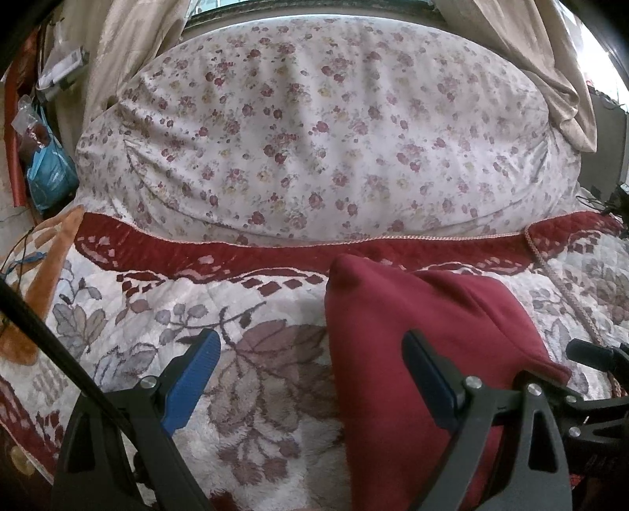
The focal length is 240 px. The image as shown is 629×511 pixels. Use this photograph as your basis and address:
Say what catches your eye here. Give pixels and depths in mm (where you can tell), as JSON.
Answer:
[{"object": "blue bag", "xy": [49, 173]}, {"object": "big flowered duvet", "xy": [314, 137], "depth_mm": 412}]

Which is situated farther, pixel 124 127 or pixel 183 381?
pixel 124 127

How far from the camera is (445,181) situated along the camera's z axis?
0.41 metres

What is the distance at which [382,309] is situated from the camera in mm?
189

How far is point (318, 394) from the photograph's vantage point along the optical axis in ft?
0.62

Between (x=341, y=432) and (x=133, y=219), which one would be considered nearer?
(x=341, y=432)

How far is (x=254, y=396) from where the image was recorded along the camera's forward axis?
18.7cm

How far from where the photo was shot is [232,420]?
168 millimetres

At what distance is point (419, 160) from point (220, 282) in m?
0.43

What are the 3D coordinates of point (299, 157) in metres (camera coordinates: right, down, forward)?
(-0.022, -0.199, 0.420)

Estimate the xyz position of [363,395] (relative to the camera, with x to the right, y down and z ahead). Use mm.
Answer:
(33, 84, 136)

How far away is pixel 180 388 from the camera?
0.230ft

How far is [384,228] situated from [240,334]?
0.32 meters

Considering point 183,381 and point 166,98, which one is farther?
point 166,98

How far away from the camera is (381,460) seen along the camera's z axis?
10.0 cm

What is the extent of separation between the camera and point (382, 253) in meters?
0.39

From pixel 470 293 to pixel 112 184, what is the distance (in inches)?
29.43

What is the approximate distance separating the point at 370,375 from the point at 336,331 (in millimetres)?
52
